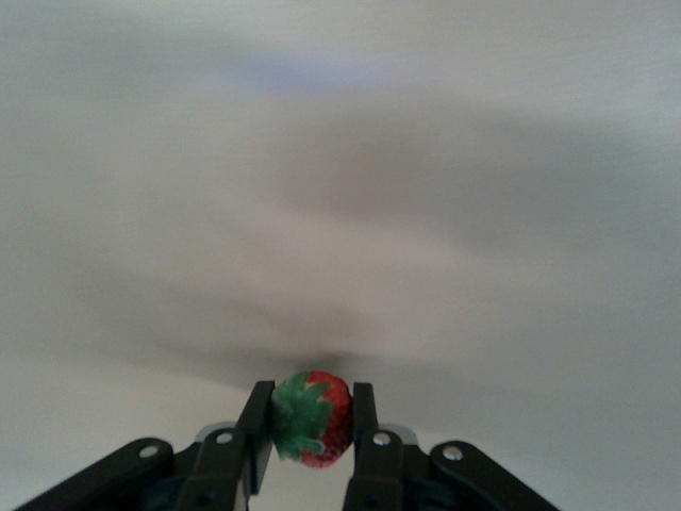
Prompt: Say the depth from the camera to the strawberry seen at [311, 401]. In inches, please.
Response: 5.3 in

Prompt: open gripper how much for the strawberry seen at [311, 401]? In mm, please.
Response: 26 mm

